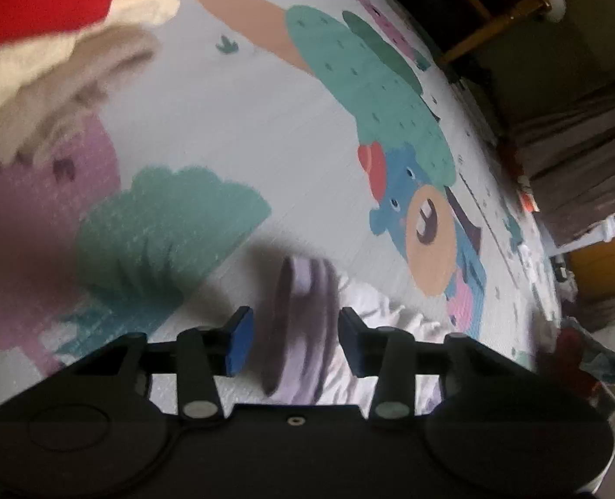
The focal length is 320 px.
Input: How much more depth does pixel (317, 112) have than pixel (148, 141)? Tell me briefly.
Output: That's about 4.7 inches.
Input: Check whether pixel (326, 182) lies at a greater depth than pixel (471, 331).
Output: No
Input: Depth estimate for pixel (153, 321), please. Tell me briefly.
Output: Pixel (153, 321) sits about 5.4 inches away.
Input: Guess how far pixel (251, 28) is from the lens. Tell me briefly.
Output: Looks like 10.3 inches.
